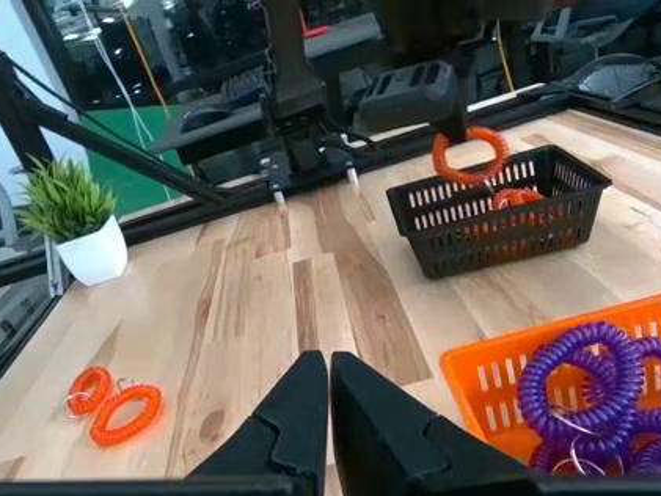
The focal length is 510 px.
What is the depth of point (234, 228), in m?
0.70
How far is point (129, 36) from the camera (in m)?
3.56
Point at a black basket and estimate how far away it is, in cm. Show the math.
Location: (467, 236)
Endpoints: (407, 237), (610, 182)
Apparent size = sqrt((610 - 407)^2 + (237 - 182)^2) = 210 px
Actual size: about 14.9 cm
Depth = focal length * actual size / apparent size = 510 * 14.9 / 210 = 36.2 cm
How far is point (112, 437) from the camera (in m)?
0.37
